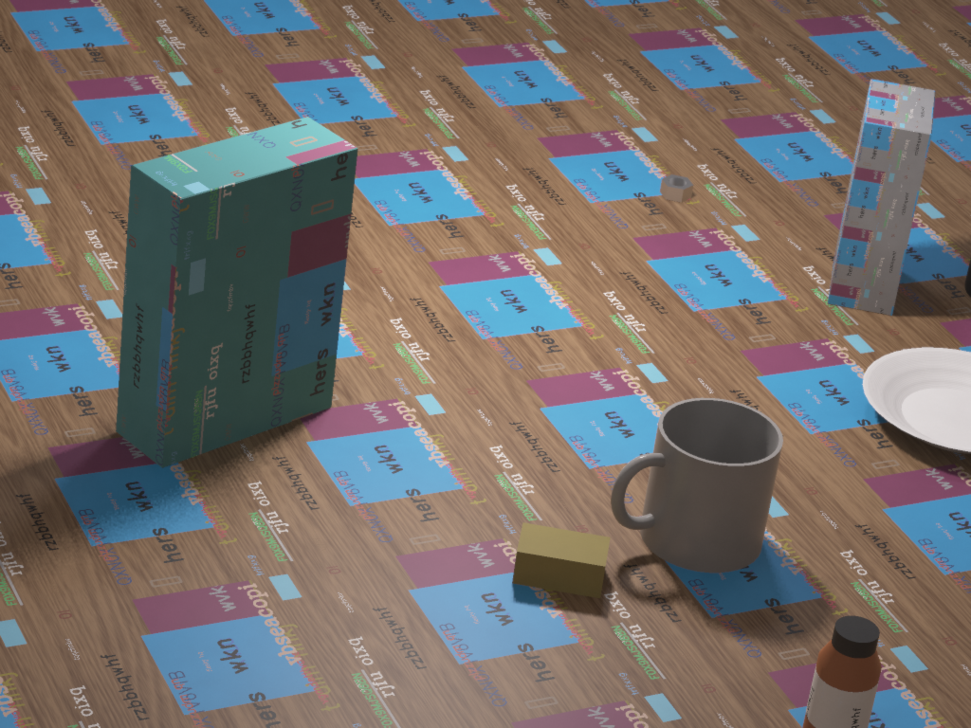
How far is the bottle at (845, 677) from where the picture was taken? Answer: 1.85m
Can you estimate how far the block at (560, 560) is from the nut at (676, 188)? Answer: 0.64m
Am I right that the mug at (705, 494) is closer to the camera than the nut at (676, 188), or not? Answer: Yes
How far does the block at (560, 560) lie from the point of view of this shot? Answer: 1.99m
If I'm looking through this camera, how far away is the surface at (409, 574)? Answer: 2.00m
